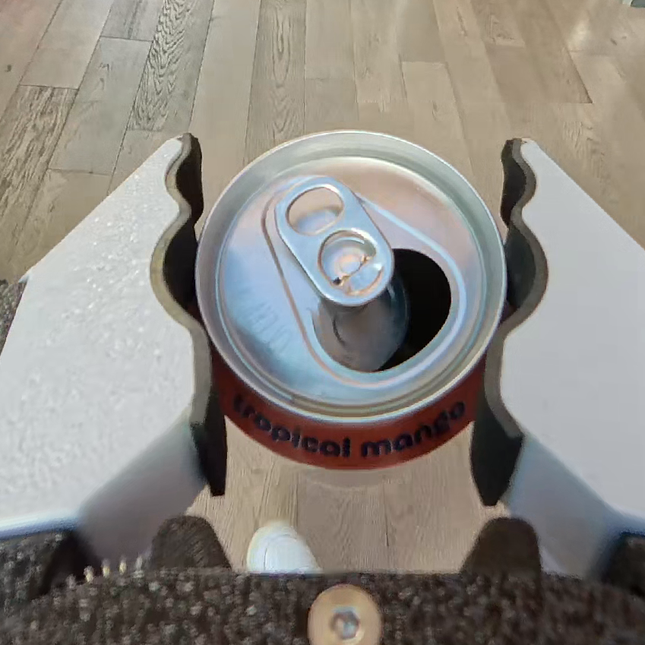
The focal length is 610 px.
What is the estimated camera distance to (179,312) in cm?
9.0

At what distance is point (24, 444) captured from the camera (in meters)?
0.074

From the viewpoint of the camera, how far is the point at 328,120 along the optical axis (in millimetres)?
1774

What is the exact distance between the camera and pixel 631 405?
0.075 m

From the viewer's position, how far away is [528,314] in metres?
0.088

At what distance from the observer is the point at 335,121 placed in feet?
5.811
